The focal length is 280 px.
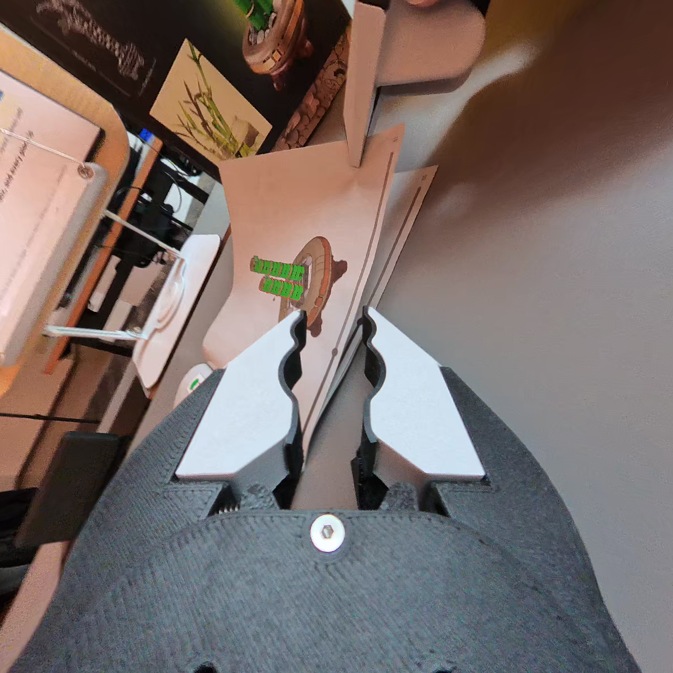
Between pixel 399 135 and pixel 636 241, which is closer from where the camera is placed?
pixel 636 241

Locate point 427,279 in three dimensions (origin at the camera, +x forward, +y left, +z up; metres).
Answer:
(0.149, -0.048, 0.030)

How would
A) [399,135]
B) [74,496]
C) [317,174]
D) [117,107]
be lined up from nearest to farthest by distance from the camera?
[399,135], [317,174], [117,107], [74,496]

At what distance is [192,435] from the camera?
72 millimetres

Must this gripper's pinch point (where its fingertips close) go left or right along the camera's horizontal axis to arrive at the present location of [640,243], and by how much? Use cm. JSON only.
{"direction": "right", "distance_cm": 10.5}

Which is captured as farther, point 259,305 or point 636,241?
point 259,305

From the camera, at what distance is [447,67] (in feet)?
0.439

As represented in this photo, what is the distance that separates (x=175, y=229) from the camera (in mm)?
2792

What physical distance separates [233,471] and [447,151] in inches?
7.74

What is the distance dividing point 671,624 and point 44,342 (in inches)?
237.64

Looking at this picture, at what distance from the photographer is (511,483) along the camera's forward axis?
0.061m

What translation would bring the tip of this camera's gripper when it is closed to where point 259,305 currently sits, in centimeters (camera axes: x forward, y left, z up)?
(9.4, 6.7, 1.2)

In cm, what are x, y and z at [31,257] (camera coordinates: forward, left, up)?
(26.3, 28.4, 7.4)

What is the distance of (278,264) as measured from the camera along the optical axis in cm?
24.0

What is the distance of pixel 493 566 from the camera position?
1.81 inches

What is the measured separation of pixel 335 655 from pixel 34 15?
36.2 cm

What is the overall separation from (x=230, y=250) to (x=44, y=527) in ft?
1.284

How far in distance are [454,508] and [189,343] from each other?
1.124 ft

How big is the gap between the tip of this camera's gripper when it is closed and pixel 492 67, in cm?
17.1

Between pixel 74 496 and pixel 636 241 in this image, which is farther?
pixel 74 496

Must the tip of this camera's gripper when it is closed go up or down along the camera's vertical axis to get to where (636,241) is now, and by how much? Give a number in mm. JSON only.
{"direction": "up", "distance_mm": 19}

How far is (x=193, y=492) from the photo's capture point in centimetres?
6.0

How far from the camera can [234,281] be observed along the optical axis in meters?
0.290

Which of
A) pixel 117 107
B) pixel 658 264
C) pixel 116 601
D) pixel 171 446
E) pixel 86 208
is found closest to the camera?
pixel 116 601

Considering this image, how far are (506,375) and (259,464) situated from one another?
0.097 metres

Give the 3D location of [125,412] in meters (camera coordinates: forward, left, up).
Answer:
(0.407, 0.305, -0.110)

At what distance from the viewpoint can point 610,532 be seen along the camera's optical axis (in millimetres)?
81
